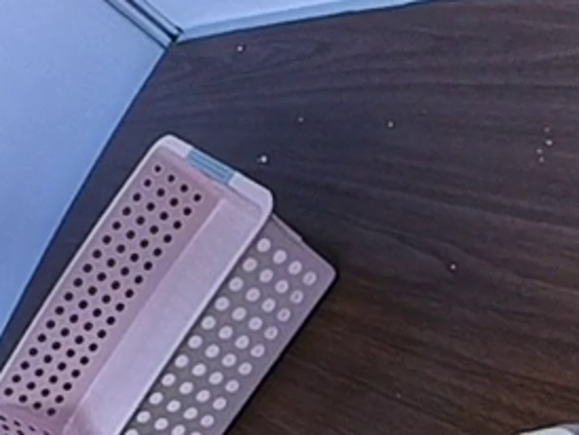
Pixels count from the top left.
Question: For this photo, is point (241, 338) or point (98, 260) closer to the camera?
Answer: point (241, 338)

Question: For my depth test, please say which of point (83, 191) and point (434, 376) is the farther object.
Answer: point (83, 191)

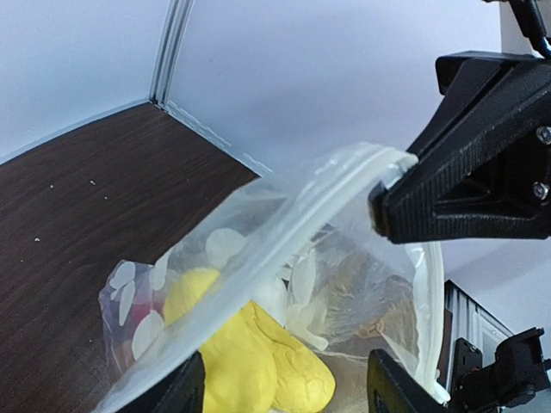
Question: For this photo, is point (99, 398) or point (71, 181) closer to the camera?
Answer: point (99, 398)

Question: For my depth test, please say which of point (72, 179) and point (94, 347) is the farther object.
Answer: point (72, 179)

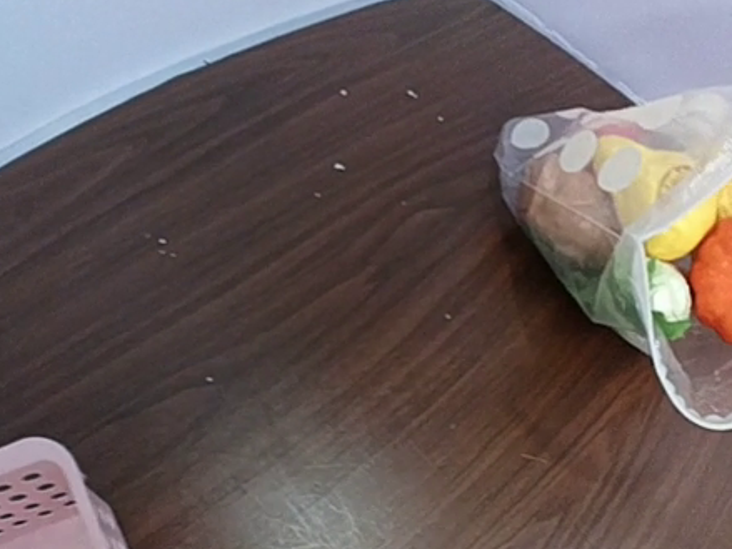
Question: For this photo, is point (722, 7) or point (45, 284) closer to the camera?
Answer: point (45, 284)

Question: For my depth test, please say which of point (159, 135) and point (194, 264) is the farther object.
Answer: point (159, 135)

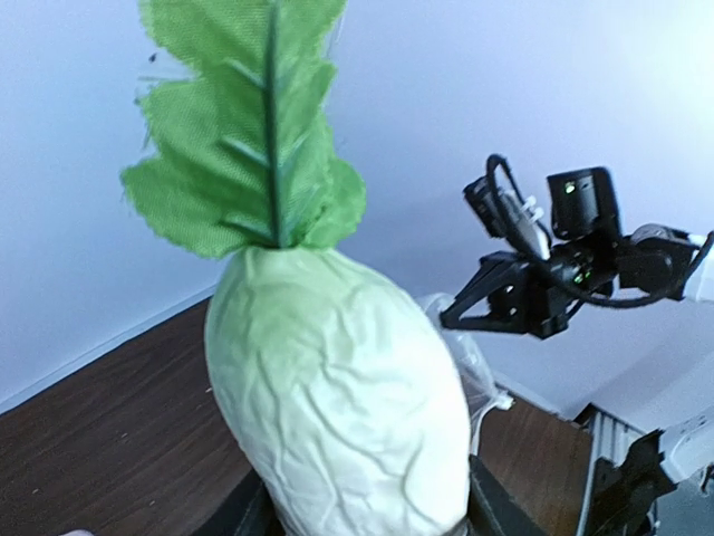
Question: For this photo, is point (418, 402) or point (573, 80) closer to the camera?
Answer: point (418, 402)

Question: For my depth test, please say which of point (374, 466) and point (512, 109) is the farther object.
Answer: point (512, 109)

